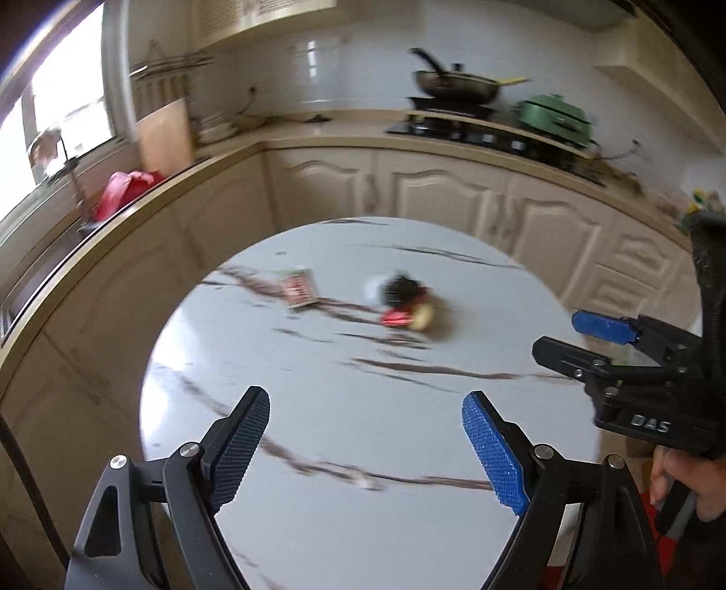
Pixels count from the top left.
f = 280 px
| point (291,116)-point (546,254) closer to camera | point (546,254) |
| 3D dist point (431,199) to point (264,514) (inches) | 37 |
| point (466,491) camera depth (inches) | 9 |
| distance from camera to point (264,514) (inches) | 8 |
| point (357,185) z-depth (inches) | 36 |
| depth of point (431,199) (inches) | 34 |
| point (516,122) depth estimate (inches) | 30 |
